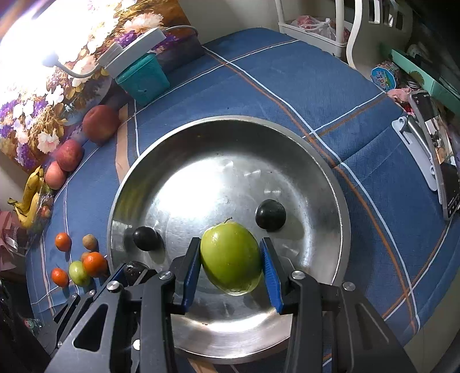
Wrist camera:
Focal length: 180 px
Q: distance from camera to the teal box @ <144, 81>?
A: It's 23.6 cm away.
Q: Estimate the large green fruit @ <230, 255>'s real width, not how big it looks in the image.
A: That'd be about 3.6 cm.
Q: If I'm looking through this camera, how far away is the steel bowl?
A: The camera is 19.2 cm from the steel bowl.
